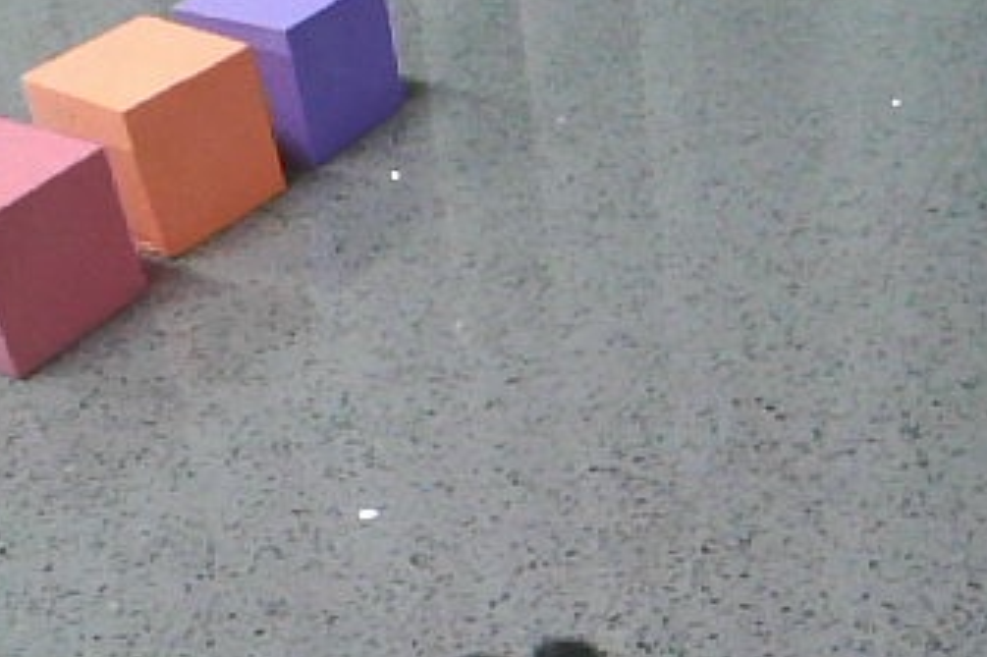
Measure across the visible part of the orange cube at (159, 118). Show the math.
Real size ≈ 8.6 cm
Edge pixels: (114, 27), (215, 230)
Size in the image = √((215 - 114)² + (230 - 27)²) = 227 px
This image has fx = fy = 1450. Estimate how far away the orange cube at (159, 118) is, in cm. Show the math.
Distance = focal length × real size / size in the image = 1450 × 8.6 / 227 = 54.9 cm
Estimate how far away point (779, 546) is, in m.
0.382
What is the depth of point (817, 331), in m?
0.457
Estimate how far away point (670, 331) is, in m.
0.465
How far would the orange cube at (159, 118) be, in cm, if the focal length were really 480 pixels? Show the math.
Distance = focal length × real size / size in the image = 480 × 8.6 / 227 = 18.2 cm
